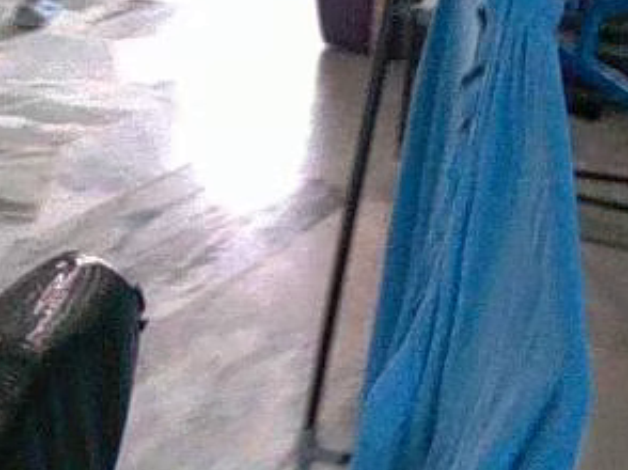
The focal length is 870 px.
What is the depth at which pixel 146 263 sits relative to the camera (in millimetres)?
1285

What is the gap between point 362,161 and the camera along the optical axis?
882 mm

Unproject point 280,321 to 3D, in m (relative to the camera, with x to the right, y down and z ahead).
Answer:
(-0.045, 0.122, 1.205)

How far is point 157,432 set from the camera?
1.021 m

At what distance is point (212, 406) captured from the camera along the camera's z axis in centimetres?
106.1

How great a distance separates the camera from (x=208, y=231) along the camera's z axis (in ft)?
4.473

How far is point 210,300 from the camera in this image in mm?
1228

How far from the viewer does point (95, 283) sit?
9.2 centimetres

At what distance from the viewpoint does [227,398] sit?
107.6cm

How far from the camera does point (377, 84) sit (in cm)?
88.2

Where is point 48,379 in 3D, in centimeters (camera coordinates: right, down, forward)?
(-2.2, 1.2, 7.3)

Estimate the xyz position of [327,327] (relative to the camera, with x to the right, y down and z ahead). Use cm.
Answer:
(1.5, 10.2, 93.3)
